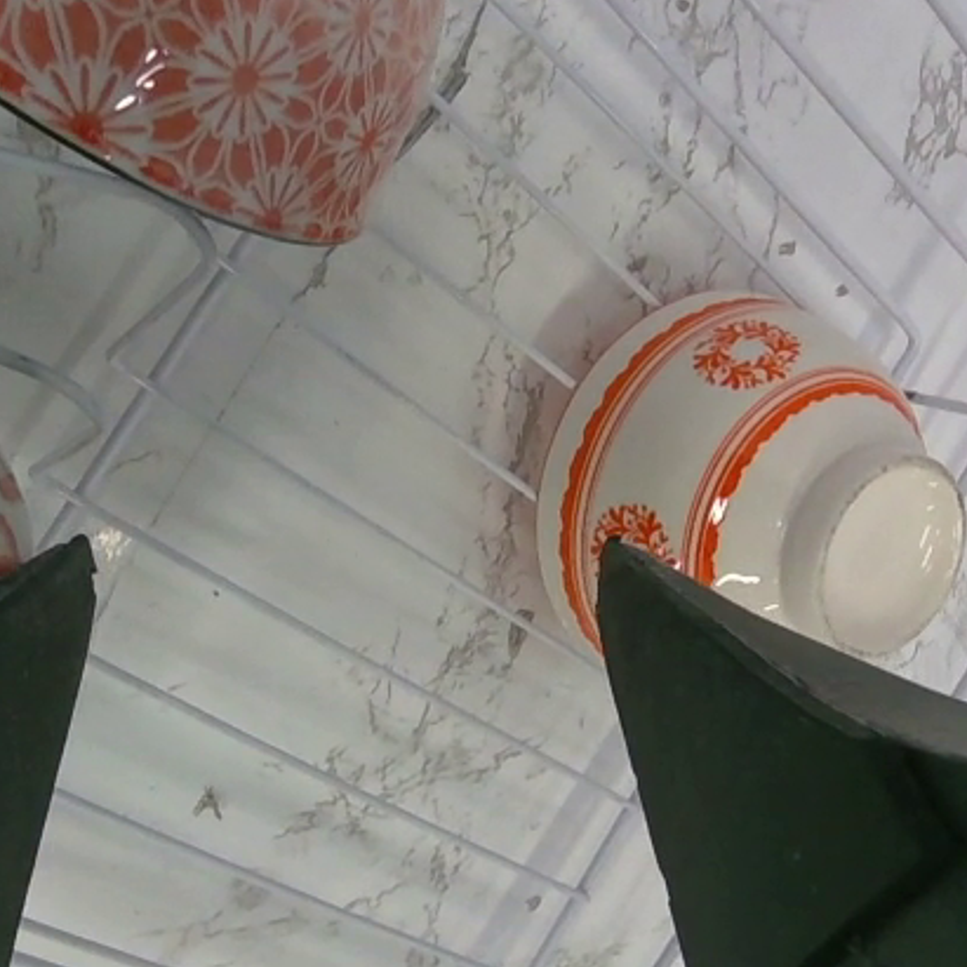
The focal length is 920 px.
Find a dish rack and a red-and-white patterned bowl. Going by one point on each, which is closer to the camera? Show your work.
Dish rack: pixel (347, 782), depth ~ 26.4 cm
Red-and-white patterned bowl: pixel (735, 441), depth ~ 21.0 cm
Compare the depths: 21.0 < 26.4
Closer to the camera: red-and-white patterned bowl
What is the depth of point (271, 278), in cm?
23.0
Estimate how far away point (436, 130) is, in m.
0.24
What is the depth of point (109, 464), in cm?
22.5
